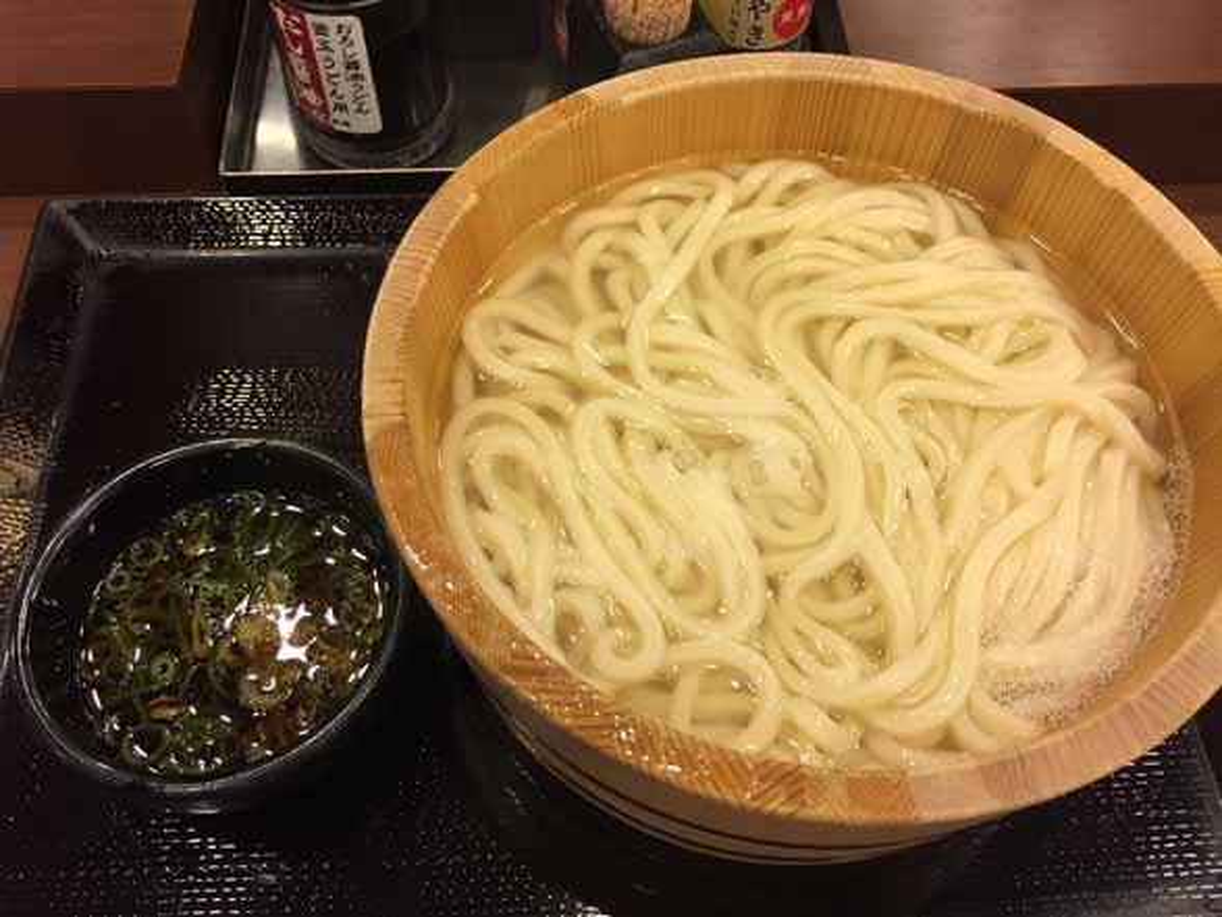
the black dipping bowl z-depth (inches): 16.2
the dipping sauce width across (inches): 3.4
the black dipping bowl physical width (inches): 4.1
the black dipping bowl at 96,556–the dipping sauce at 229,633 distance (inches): 1.6
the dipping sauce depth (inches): 16.0
